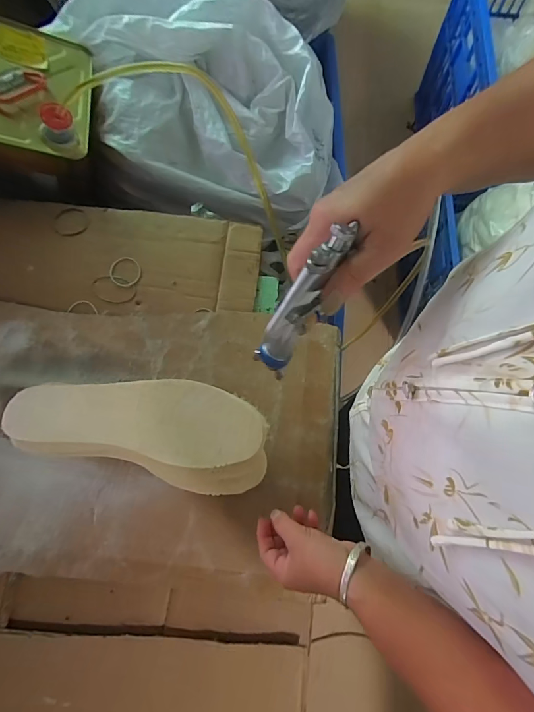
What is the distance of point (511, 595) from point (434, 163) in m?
0.251

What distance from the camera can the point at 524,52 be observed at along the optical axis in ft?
3.273

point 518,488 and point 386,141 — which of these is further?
point 386,141

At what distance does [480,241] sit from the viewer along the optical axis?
0.916 m

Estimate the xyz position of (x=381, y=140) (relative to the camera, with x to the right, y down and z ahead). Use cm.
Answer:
(49.2, -92.9, 160.4)

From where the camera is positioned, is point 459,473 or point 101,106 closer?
point 459,473

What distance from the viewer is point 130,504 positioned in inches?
19.39

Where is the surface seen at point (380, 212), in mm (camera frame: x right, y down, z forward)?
(75, -95, 248)

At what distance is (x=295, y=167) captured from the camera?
2.172 ft

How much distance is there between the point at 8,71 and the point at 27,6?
0.635m

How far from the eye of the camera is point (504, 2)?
4.188 feet

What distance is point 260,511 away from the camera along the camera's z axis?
19.86 inches

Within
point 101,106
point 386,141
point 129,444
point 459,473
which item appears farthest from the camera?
point 386,141

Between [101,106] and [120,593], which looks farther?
[101,106]

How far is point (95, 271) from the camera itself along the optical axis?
0.590m

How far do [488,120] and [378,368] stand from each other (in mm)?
313

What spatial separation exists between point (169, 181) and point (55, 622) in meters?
0.676

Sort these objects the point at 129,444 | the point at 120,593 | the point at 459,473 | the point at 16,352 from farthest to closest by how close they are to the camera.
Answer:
the point at 16,352, the point at 120,593, the point at 129,444, the point at 459,473

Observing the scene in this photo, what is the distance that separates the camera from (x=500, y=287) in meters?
0.223

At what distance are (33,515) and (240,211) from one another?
1.914 feet

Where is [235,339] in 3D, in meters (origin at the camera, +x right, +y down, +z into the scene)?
(-0.047, -0.024, 0.559)

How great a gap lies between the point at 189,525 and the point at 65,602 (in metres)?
0.178

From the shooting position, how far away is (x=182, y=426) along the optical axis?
434 millimetres
